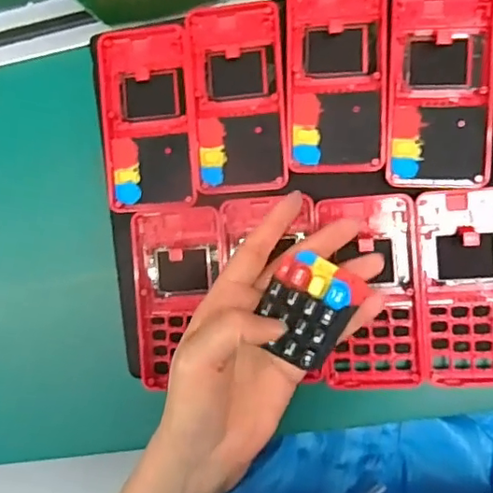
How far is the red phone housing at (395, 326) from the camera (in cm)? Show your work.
Endpoints: (367, 195), (373, 389)
Real span ≈ 12.5 cm
Span in the image = √((373 - 367)² + (389 - 195)²) = 194 px
Focal length ≈ 560 px
Distance from the camera = focal length × real span / span in the image = 560 × 12.5 / 194 = 36.1 cm
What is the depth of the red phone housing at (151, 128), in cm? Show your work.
Endpoints: (138, 27), (156, 206)
Real span ≈ 12.3 cm
Span in the image = √((156 - 138)² + (206 - 27)²) = 180 px
Distance from the camera = focal length × real span / span in the image = 560 × 12.3 / 180 = 38.3 cm
